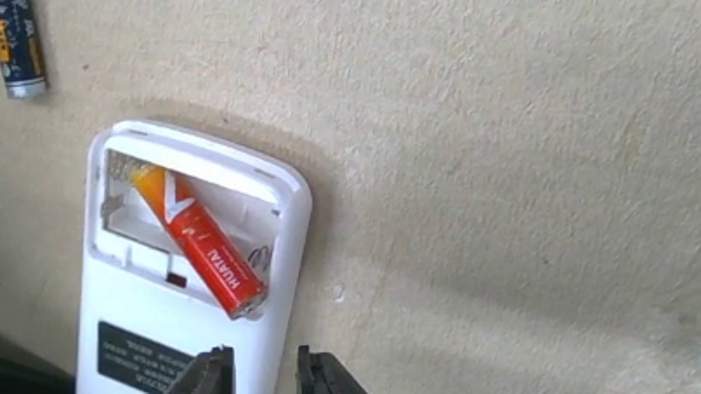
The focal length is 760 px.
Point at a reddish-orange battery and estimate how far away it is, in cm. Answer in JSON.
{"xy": [238, 288], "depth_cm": 16.9}
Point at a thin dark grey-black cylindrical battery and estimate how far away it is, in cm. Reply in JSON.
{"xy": [14, 19], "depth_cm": 18.2}
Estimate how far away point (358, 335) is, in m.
0.18
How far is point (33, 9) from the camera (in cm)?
18.8
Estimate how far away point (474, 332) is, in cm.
17.2
